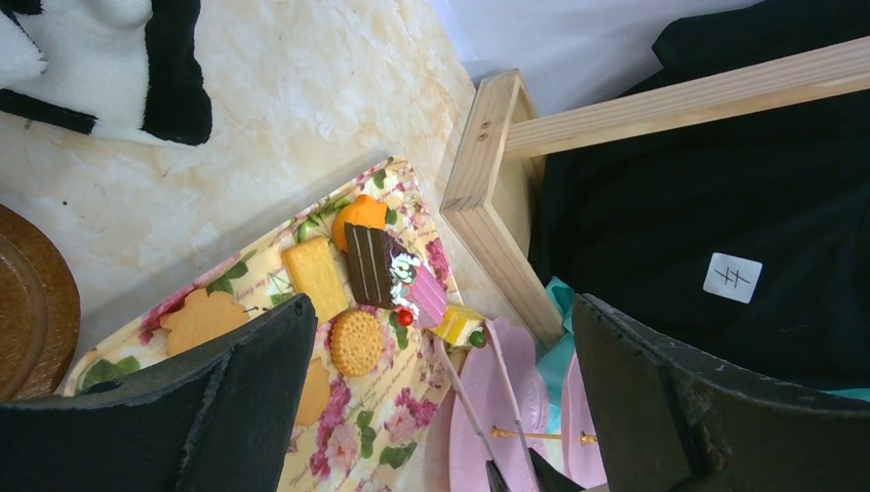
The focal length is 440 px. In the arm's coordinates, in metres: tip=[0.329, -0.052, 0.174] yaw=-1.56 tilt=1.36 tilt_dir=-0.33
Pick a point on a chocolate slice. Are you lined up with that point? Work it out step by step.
Chocolate slice: pixel (367, 263)
Where the gripper would land if lowered vertically: (184, 330)
Gap right in the picture ≈ 0.102 m
Gap up in the picture ≈ 0.055 m
Picture right, in the arm's axes = (cos(yaw), sin(yaw)) = (cos(-1.56), sin(-1.56)) = (0.011, -1.000)
Picture up, in the arm's axes = (-sin(yaw), cos(yaw)) = (1.000, 0.011)
Move = gap right × picture right + gap up × picture up = 0.102 × (0.011, -1.000) + 0.055 × (1.000, 0.011) = (0.056, -0.101) m
New position = tip + move = (0.329, -0.052) + (0.056, -0.101) = (0.385, -0.153) m
Length of the move = √(0.056² + (-0.101)²) = 0.115 m
Lined up (within 0.02 m)? 0.115 ≥ 0.02, so no
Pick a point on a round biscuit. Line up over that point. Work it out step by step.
Round biscuit: pixel (357, 341)
Where the gripper would land if lowered vertically: (184, 330)
Gap right in the picture ≈ 0.116 m
Gap up in the picture ≈ 0.003 m
Picture right, in the arm's axes = (cos(yaw), sin(yaw)) = (cos(-1.56), sin(-1.56)) = (0.011, -1.000)
Picture up, in the arm's axes = (-sin(yaw), cos(yaw)) = (1.000, 0.011)
Move = gap right × picture right + gap up × picture up = 0.116 × (0.011, -1.000) + 0.003 × (1.000, 0.011) = (0.004, -0.116) m
New position = tip + move = (0.329, -0.052) + (0.004, -0.116) = (0.333, -0.168) m
Length of the move = √(0.004² + (-0.116)²) = 0.116 m
Already lined up (within 0.02 m)? 0.116 ≥ 0.02, so no
